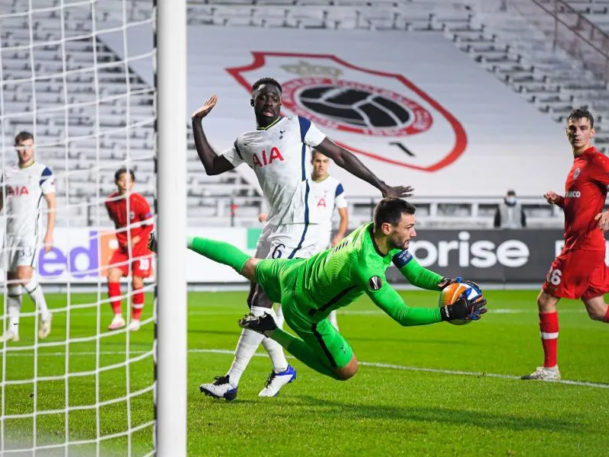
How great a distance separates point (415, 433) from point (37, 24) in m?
44.3

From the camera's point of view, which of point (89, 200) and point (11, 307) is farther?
point (89, 200)

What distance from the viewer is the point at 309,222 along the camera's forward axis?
12.4 meters

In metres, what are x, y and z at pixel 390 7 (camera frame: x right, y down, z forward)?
(2.79, -7.10, 60.11)

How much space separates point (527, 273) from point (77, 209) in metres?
12.7

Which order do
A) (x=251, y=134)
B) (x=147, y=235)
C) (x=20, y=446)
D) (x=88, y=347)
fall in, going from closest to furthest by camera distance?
(x=20, y=446)
(x=251, y=134)
(x=88, y=347)
(x=147, y=235)

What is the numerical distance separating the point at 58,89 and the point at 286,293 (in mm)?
40409

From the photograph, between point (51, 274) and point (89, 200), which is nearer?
point (51, 274)

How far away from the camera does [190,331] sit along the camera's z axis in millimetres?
22400

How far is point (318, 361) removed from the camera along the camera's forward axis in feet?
36.1

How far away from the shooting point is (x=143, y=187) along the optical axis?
15752 mm

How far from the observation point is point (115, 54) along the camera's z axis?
51.3 meters

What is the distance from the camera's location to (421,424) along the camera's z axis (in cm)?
1047

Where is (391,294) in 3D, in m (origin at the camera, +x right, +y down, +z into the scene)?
(0.47, 0.35, 9.95)

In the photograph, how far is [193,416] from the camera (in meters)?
11.1

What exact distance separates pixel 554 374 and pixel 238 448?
5.49 m

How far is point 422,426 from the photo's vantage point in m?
10.4

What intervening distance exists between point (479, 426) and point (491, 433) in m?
0.33

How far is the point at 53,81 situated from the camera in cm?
5144

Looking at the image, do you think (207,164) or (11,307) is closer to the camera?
(207,164)

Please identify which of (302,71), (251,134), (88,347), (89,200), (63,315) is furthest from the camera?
(302,71)

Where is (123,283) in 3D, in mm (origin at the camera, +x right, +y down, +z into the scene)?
(-3410, 1041, 35141)

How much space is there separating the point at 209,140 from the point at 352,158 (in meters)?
36.6
